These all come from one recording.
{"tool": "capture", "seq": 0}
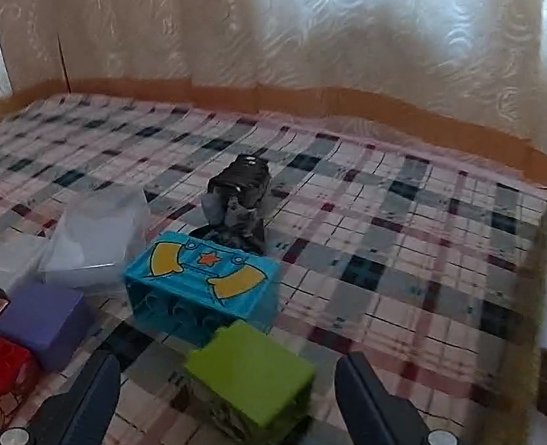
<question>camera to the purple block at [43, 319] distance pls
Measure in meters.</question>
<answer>about 0.163 m</answer>
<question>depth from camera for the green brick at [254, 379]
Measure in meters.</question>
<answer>about 0.132 m</answer>
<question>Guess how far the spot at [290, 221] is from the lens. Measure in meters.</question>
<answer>about 0.267 m</answer>
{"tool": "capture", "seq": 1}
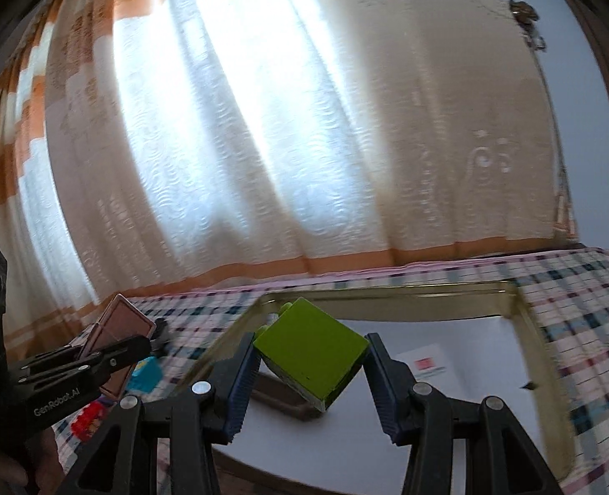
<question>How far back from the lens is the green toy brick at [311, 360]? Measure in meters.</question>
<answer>about 0.093 m</answer>
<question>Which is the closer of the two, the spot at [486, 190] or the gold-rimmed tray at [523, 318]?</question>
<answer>the gold-rimmed tray at [523, 318]</answer>
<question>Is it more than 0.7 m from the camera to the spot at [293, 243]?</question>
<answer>no</answer>
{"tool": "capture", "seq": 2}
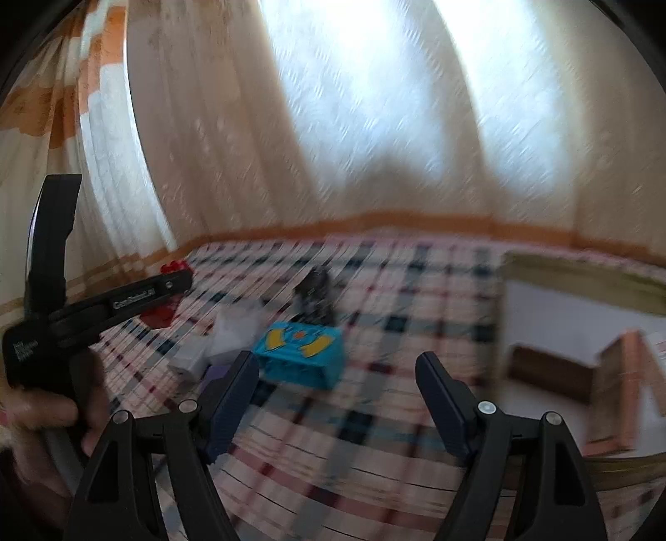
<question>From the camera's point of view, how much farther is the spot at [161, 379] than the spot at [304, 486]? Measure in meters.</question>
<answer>about 0.095 m</answer>
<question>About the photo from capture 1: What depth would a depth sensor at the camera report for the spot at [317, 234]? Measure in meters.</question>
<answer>about 0.410 m</answer>
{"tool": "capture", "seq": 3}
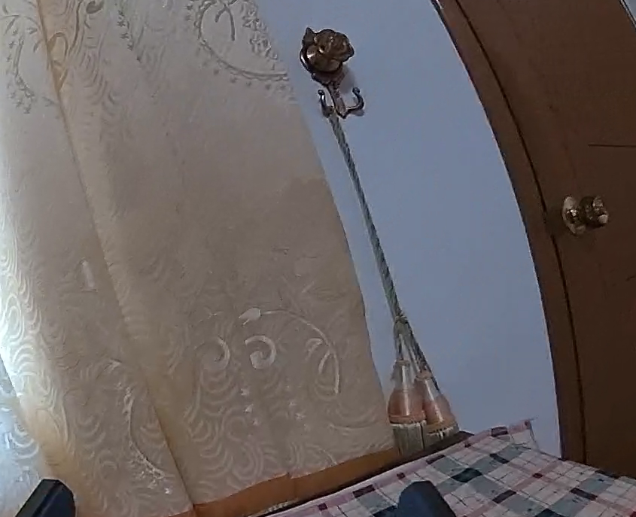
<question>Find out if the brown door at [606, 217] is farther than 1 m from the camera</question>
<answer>no</answer>
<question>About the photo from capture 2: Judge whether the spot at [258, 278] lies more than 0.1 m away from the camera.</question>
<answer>yes</answer>
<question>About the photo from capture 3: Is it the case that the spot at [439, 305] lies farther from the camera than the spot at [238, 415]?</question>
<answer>yes</answer>
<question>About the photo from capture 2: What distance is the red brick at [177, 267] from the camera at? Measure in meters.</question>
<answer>about 0.200 m</answer>
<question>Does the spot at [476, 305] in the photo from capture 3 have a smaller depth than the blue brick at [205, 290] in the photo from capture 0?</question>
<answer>no</answer>
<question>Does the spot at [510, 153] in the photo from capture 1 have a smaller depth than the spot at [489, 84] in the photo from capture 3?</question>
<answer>yes</answer>
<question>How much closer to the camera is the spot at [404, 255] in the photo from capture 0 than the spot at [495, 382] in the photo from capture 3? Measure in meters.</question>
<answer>0.327 m</answer>
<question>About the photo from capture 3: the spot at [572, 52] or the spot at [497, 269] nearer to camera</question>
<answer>the spot at [497, 269]</answer>
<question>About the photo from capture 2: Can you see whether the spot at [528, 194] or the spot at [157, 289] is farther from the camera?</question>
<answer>the spot at [528, 194]</answer>
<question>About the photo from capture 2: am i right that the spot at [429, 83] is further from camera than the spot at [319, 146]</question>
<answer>no</answer>
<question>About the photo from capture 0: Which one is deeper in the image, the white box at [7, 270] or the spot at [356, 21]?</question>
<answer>the spot at [356, 21]</answer>
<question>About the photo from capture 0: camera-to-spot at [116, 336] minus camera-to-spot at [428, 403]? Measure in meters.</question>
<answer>about 0.025 m</answer>
